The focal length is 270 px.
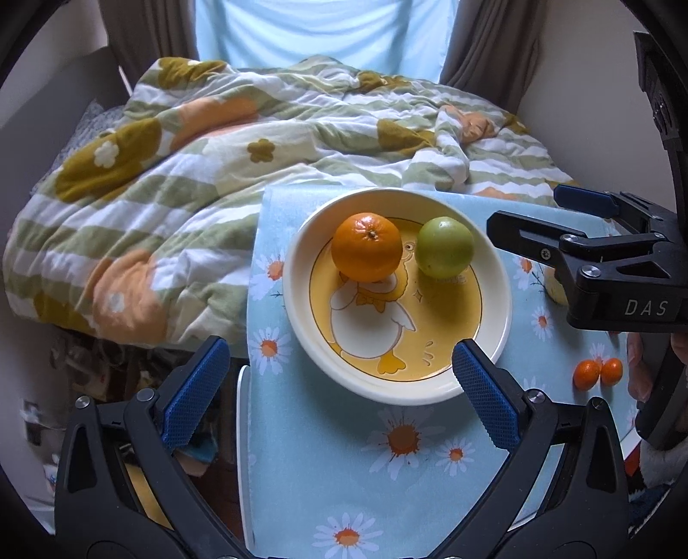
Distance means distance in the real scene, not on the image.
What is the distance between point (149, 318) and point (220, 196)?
302 millimetres

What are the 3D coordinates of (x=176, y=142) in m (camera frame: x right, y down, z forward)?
(-0.431, -0.312, 0.537)

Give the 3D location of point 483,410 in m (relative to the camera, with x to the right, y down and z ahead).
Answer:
(0.051, 0.053, 0.075)

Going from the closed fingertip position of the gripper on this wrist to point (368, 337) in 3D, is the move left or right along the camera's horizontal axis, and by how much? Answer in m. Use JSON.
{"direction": "right", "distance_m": 0.021}

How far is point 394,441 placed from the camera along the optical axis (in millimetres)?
170

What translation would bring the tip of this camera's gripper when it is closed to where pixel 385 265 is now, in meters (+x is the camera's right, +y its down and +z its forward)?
(0.034, -0.033, 0.073)

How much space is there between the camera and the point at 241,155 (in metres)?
0.544

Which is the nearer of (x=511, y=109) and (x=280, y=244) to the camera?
(x=280, y=244)

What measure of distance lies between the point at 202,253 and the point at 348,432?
37.5 centimetres

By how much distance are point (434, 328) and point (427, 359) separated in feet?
0.093

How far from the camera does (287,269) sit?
20.0cm

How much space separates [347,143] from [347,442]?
0.631 meters

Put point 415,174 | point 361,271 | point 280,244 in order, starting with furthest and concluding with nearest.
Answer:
point 415,174
point 280,244
point 361,271

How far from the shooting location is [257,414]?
0.557ft

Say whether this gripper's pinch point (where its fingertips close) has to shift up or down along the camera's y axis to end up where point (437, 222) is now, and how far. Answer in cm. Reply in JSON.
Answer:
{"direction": "up", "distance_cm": 7.0}

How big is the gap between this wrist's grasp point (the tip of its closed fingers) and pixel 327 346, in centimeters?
7.0

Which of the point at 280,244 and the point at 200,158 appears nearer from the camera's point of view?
the point at 280,244

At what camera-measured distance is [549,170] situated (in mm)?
665

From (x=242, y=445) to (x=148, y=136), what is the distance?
0.709m

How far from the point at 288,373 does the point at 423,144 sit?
632 mm

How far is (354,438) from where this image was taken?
0.558 ft

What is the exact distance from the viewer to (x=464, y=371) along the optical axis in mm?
95

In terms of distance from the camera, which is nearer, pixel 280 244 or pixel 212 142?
pixel 280 244

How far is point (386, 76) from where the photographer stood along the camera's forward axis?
967 millimetres

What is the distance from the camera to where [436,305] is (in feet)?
0.742

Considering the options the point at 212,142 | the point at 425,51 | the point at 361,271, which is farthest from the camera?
the point at 425,51

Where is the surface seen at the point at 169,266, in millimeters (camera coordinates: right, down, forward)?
(-325, 7, 423)
